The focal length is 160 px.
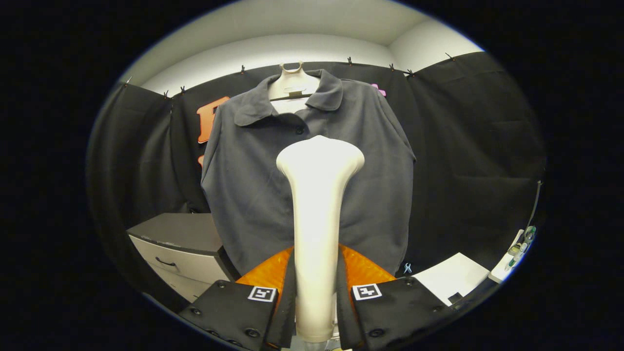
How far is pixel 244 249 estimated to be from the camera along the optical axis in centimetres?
31.1

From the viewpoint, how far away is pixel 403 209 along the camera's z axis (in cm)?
29.9

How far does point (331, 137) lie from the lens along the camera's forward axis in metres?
0.331

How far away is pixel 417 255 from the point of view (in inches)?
43.37

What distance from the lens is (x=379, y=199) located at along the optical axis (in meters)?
0.325

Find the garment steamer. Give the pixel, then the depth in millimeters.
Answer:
(318, 204), 125 millimeters

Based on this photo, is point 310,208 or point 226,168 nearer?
point 310,208

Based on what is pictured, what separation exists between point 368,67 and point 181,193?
83.14 inches

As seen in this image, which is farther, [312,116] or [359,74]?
[359,74]

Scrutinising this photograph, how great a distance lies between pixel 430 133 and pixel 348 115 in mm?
1085

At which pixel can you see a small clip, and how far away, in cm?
(407, 267), 116.9 cm

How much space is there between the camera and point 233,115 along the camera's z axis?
0.325m

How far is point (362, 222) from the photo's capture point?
0.330 metres

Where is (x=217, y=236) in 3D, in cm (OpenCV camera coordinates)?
(-30.1, 19.1, 39.7)

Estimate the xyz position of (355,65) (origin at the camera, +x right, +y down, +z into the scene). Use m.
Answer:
(0.349, -1.186, 1.004)

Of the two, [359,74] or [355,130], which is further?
[359,74]

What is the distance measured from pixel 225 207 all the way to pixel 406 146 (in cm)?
42.8

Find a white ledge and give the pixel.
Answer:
(507,263)

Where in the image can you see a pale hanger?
[293, 80]

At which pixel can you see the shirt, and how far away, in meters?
(260, 175), 0.324 meters

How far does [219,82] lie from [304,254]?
5.198 feet

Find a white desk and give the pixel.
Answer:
(451, 278)

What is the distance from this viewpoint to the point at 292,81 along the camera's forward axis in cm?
34.4
